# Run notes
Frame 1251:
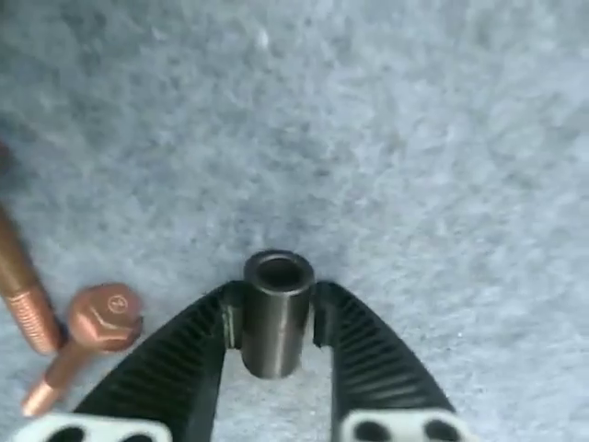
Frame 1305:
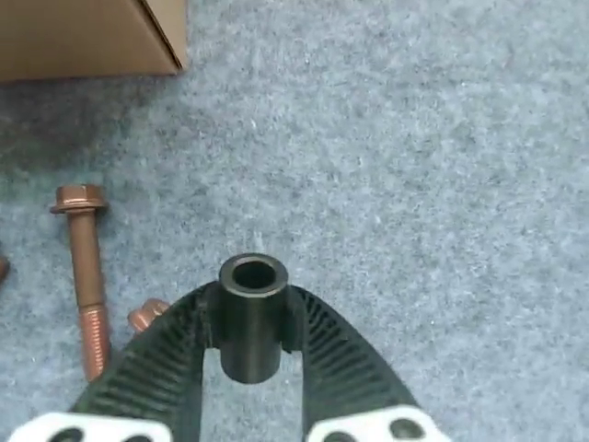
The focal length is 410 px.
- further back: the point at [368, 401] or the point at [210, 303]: the point at [210, 303]
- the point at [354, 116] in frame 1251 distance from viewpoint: 9 cm
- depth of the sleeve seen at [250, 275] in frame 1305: 12 cm
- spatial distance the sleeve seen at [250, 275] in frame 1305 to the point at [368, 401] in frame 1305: 5 cm
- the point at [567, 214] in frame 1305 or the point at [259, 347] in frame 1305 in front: the point at [259, 347] in frame 1305
